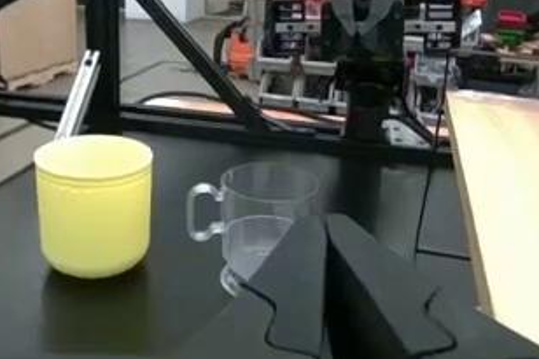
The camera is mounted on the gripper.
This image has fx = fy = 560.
> Hey, how wide's the yellow mug, in centimeters?
Roughly 8.0 centimeters.
> length the yellow mug please
I need it in centimeters.
Roughly 11.6 centimeters.
> The yellow mug at [70, 190] to the handle at [202, 188], how far, in centimeters?
Roughly 9.3 centimeters.
> What's the depth of the handle at [202, 188] in this frame, in centimeters?
Roughly 41.8 centimeters.
